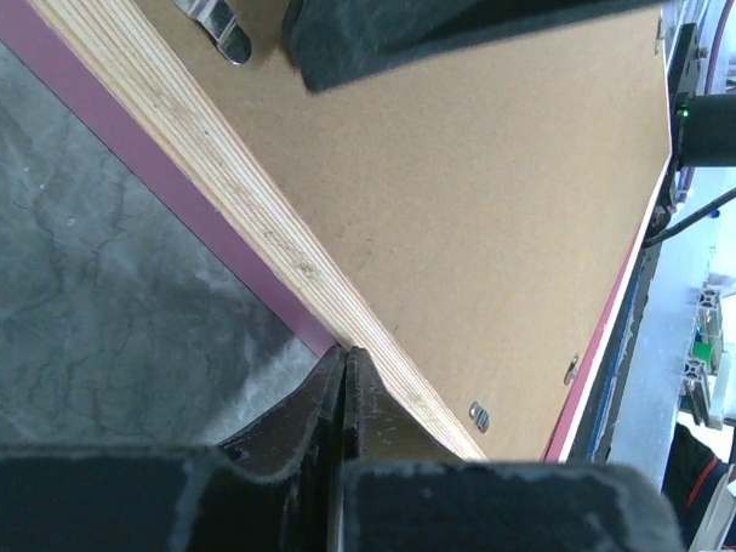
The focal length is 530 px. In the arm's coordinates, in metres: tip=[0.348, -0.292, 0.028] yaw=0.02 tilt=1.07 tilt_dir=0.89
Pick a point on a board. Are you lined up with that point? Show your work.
Board: pixel (435, 191)
Going straight down, the gripper lands at: (301, 344)
Gap right in the picture ≈ 0.052 m
Gap up in the picture ≈ 0.048 m
Picture right, in the arm's axes = (cos(yaw), sin(yaw)) = (cos(0.02), sin(0.02)) = (1.000, 0.020)
Picture up, in the arm's axes = (-sin(yaw), cos(yaw)) = (-0.020, 1.000)
Move = gap right × picture right + gap up × picture up = 0.052 × (1.000, 0.020) + 0.048 × (-0.020, 1.000) = (0.051, 0.049) m
New position = tip + move = (0.348, -0.292) + (0.051, 0.049) = (0.399, -0.243) m
Distance to move = √(0.051² + 0.049²) = 0.071 m
Lined up (within 0.02 m)? 0.071 ≥ 0.02, so no
